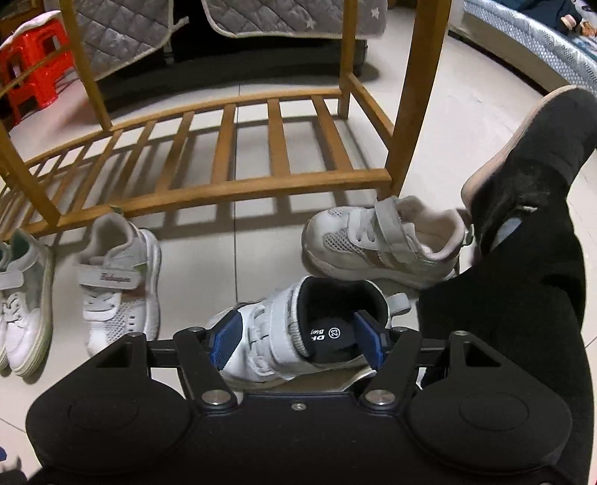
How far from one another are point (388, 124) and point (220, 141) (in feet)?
0.648

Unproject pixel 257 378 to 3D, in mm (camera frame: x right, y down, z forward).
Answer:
(-29, 89, 175)

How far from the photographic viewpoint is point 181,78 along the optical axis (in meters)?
0.494

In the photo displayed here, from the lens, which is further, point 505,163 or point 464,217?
point 464,217

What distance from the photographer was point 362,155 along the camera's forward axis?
36.3 cm

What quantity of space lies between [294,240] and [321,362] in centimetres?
15.8

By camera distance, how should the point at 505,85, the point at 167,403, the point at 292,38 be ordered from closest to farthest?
the point at 167,403
the point at 292,38
the point at 505,85

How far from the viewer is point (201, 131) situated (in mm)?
414

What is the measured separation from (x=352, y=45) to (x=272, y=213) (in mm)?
272

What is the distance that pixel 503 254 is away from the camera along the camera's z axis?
0.177m

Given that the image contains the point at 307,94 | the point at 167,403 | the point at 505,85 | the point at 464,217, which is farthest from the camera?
the point at 505,85

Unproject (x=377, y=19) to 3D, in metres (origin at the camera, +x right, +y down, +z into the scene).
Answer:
(0.153, -0.455, 0.398)

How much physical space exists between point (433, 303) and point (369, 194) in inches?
5.96

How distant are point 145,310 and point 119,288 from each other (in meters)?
0.033

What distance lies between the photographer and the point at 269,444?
4.3 cm

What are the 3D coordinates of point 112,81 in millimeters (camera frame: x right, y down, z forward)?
(-436, -389, 448)

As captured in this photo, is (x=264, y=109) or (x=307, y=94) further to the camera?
(x=264, y=109)

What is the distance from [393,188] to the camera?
0.268 meters

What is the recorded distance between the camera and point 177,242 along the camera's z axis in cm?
28.5

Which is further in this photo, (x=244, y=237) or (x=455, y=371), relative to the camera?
(x=244, y=237)

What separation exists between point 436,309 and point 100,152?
590 millimetres

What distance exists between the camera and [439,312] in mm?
216

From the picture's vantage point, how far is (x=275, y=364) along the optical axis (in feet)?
0.531
